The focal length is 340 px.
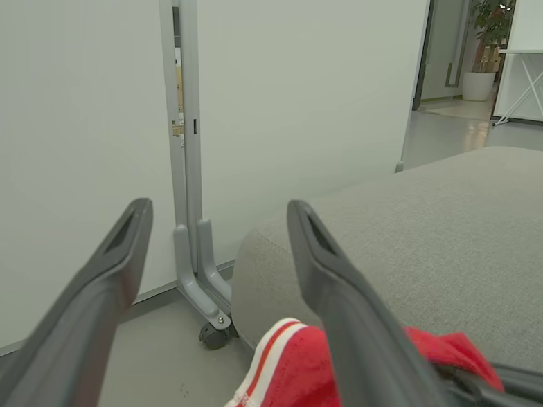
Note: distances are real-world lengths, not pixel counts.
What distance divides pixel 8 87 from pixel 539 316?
818 millimetres

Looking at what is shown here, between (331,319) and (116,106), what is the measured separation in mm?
686

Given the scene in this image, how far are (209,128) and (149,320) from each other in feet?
1.679

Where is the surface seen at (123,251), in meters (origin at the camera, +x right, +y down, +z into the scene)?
(-0.035, 0.012, 0.076)

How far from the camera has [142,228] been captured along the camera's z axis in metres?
0.087

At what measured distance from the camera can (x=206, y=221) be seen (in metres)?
0.872

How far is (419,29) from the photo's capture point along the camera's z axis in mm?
1271

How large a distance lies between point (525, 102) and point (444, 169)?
11.401ft

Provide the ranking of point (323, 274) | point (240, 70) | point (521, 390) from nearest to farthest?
point (323, 274), point (521, 390), point (240, 70)

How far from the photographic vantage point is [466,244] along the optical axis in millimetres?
554

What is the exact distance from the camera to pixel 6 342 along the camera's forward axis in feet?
2.037

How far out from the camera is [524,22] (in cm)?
335.0

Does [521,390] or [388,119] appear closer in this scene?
[521,390]

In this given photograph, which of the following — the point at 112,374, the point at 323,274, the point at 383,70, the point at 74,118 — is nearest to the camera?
the point at 323,274

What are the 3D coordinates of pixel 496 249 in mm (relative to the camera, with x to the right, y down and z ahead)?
(321, 66, 546)

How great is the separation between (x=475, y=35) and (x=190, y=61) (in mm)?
5585

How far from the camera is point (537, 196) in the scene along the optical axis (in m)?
0.750

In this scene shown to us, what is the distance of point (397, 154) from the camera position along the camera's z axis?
4.686ft

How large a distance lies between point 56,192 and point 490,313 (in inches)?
27.93

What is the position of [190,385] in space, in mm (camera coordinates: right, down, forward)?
(-166, 376, 686)

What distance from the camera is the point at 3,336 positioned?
0.614 m

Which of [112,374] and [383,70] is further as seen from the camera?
[383,70]
